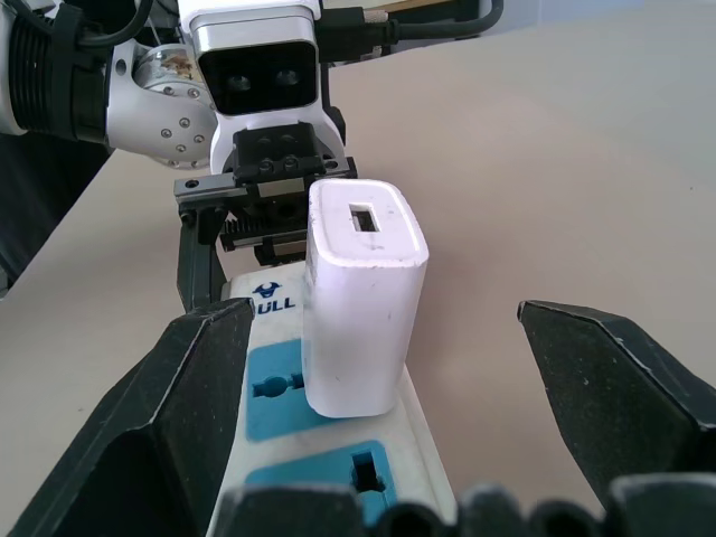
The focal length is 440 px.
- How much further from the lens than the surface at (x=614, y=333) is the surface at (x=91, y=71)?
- Around 15 cm, I think.
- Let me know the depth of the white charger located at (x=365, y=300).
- Close to 10 cm.
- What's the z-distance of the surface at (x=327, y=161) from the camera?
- Maybe 19 cm.
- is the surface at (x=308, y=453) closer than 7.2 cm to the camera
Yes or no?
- No
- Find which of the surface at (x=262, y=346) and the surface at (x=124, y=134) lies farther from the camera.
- The surface at (x=124, y=134) lies farther out.
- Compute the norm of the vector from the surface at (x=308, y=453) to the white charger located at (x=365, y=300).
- They're about 5 cm apart.
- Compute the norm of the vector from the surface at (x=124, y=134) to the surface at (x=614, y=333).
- It comes to 25 cm.
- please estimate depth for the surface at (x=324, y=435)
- It's about 12 cm away.
